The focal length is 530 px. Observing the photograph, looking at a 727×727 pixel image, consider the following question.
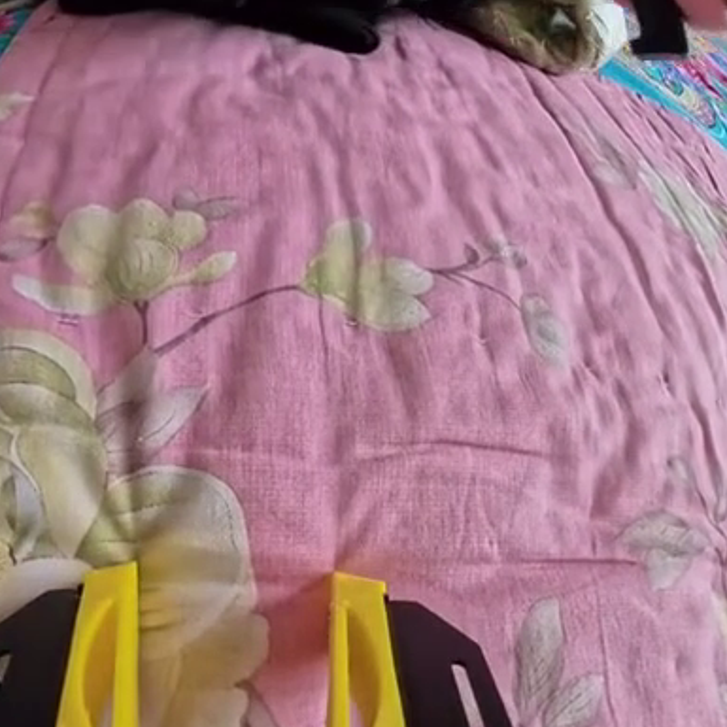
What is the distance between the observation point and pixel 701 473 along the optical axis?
241mm

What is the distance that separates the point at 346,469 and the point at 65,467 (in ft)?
0.30

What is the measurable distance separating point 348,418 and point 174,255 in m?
0.09

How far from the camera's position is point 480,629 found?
0.16 m

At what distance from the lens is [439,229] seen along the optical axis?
0.25 m

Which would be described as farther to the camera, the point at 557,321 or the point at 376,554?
the point at 557,321

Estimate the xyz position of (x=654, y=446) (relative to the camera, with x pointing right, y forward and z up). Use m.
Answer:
(0.136, 0.234, -0.028)

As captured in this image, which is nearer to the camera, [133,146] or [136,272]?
[136,272]

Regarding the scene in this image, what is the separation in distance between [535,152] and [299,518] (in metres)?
0.29

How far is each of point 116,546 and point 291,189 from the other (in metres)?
0.17

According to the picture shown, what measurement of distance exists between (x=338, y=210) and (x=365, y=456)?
11.5 centimetres

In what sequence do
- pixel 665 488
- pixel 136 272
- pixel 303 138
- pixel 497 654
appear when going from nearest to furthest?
pixel 497 654, pixel 136 272, pixel 665 488, pixel 303 138

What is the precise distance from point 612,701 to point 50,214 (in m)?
0.28

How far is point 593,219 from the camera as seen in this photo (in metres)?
0.32

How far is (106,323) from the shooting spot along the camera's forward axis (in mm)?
178

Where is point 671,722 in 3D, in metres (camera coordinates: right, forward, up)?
(0.128, 0.158, -0.120)

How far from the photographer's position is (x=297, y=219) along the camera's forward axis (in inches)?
8.98

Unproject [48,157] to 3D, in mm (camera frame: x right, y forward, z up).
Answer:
(-132, 215, 105)

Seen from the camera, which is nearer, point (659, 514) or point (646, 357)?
point (659, 514)

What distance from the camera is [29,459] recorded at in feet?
0.47

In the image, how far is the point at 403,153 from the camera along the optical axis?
0.916ft

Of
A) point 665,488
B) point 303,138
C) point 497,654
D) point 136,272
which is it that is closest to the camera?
point 497,654

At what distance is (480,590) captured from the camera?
166mm
